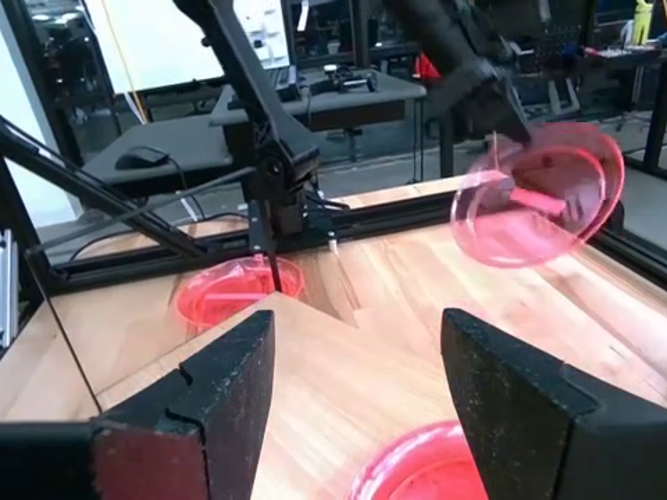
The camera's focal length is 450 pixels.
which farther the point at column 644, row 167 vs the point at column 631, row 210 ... The point at column 644, row 167
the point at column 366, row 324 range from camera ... 0.48 m
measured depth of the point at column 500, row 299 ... 0.50 m
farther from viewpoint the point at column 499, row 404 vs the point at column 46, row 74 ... The point at column 46, row 74
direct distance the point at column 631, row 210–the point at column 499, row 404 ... 3.00 m
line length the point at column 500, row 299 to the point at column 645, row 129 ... 3.97 m
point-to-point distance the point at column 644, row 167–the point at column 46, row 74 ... 4.08 m
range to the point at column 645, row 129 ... 3.60 m
